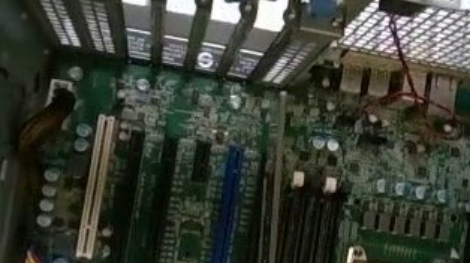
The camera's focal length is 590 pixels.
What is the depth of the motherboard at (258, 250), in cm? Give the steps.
Real size ≈ 27.3 cm
Edge pixels: (30, 245), (461, 255)
Size in the image = sqrt((461 - 30)^2 + (255 - 245)^2) = 431 px
Depth = focal length * real size / size in the image = 590 * 27.3 / 431 = 37.4 cm
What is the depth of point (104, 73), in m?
0.37
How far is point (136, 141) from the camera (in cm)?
35.9
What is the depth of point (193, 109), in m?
0.37
